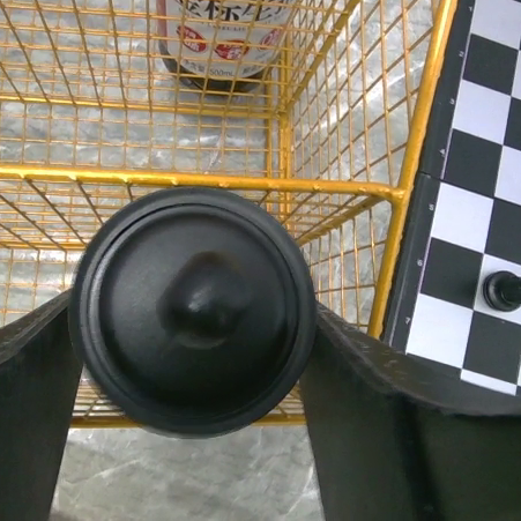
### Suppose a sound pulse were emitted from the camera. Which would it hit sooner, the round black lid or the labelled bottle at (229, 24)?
the round black lid

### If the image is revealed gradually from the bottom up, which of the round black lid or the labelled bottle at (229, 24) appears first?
the round black lid

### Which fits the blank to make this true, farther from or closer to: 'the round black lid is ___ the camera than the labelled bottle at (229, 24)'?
closer to

